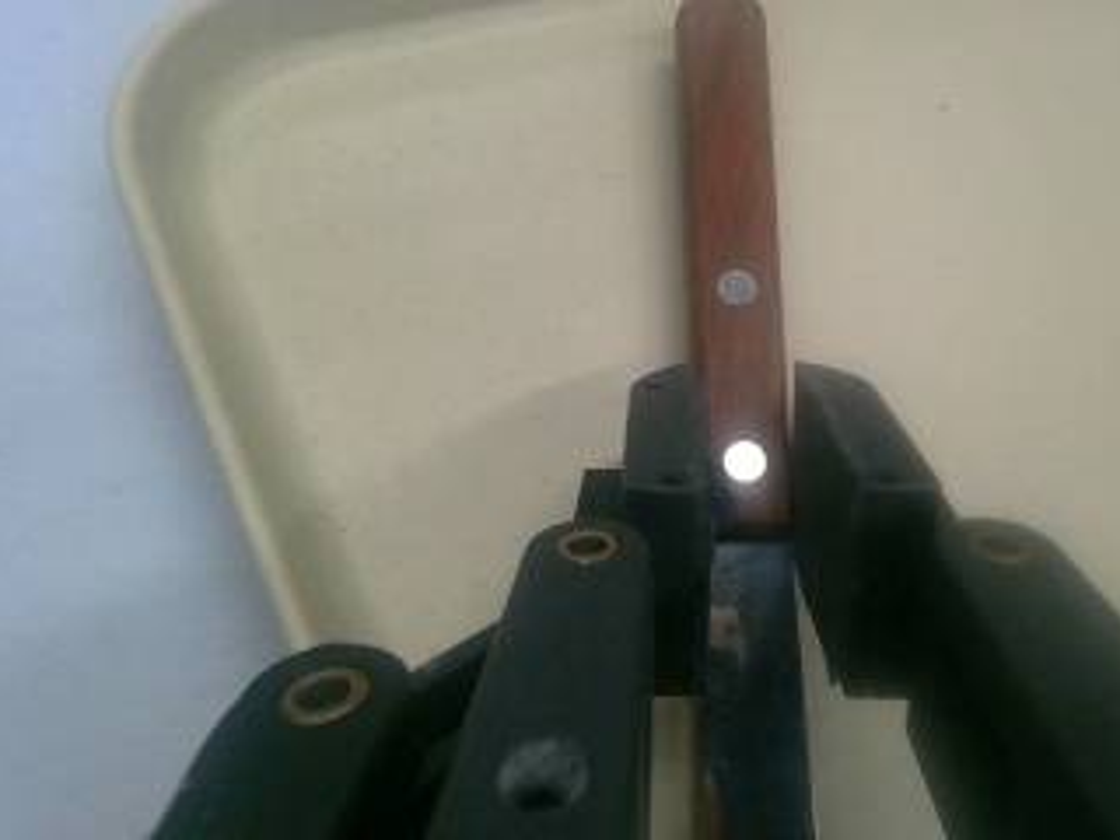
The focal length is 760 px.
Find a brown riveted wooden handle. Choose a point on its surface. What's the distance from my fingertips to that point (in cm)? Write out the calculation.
Where the fingertips would meet: pixel (737, 463), depth ≈ 11.2 cm
Brown riveted wooden handle: pixel (733, 264), depth ≈ 10.5 cm
Forward = object depth − fingertip depth = 10.5 − 11.2 = -0.7 cm
Right of the fingertips ≈ -0.1 cm
Down from the fingertips ≈ -2.8 cm
Distance = √(forward² + right² + down²) = √((-0.7)² + (-0.1)² + (-2.8)²) = 2.9 cm
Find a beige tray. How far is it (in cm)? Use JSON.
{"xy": [1062, 264], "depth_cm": 15.1}
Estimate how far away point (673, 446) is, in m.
0.084
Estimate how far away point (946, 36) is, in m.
0.168
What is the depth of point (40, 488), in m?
0.097
